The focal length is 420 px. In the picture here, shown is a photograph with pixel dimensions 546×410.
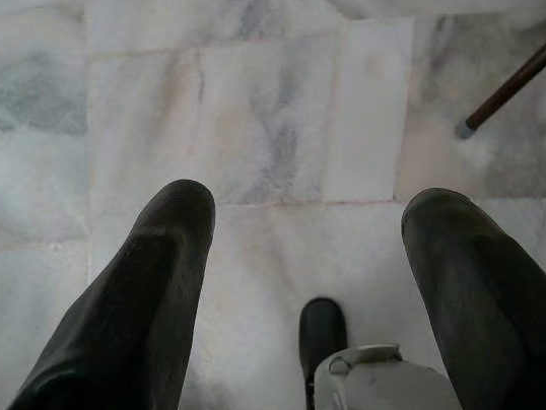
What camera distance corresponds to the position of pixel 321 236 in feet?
2.085

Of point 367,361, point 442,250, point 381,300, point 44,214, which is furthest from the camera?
point 44,214

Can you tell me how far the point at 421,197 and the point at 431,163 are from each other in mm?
571

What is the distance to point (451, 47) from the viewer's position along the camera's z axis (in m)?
0.646

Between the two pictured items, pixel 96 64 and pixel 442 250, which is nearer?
pixel 442 250

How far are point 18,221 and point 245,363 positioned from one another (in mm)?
445

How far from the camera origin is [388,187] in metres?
0.632

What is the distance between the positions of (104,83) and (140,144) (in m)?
0.131

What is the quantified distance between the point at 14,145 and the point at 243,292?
1.547ft

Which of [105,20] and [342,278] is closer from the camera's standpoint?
[342,278]

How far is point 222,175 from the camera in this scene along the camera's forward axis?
66.2cm

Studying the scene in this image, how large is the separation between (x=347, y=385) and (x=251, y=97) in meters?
0.488

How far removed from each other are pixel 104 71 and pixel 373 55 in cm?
45.9

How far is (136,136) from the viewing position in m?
0.685

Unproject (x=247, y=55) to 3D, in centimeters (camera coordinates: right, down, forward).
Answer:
(-4.3, -25.0, 67.8)

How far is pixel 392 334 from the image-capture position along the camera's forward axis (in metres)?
0.611

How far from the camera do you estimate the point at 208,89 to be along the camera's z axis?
67.9 cm

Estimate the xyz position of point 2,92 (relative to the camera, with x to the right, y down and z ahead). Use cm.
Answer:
(-48.0, -19.9, 72.7)

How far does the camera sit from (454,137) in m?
0.631

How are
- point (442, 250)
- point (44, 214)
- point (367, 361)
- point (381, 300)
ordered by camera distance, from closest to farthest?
point (442, 250), point (367, 361), point (381, 300), point (44, 214)

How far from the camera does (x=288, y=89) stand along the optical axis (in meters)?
0.664

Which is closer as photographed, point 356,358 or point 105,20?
point 356,358

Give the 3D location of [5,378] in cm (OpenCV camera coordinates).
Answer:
(-43.1, 27.9, 67.6)
